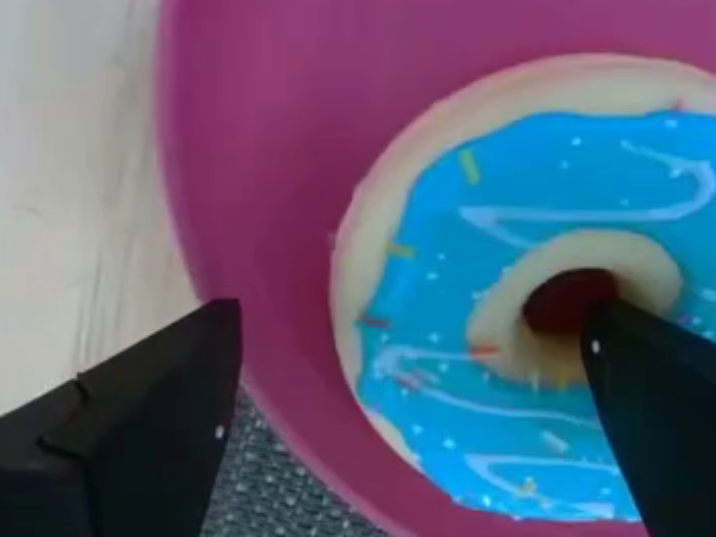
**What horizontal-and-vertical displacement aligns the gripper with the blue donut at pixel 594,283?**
Move 2.9 cm to the right and 0.8 cm up to align with the blue donut at pixel 594,283.

